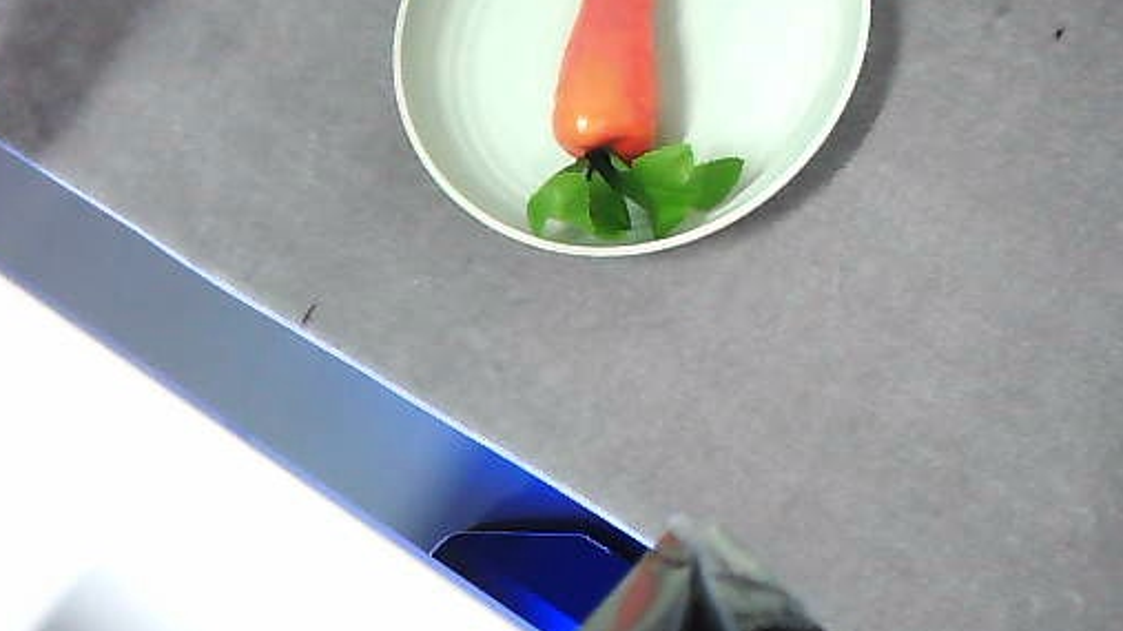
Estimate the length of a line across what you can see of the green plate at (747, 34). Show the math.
Physical size ≈ 19.9 cm
Opposite edges: (395, 44), (867, 44)
Apparent size = 867 - 395 = 472 px
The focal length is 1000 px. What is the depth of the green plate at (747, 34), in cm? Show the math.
Depth = focal length * physical size / apparent size = 1000 * 19.9 / 472 = 42.2 cm
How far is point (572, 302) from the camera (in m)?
0.406
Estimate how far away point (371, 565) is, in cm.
39.0
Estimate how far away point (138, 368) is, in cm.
43.3
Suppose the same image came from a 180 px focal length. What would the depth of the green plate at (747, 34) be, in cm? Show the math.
Depth = focal length * physical size / apparent size = 180 * 19.9 / 472 = 7.6 cm
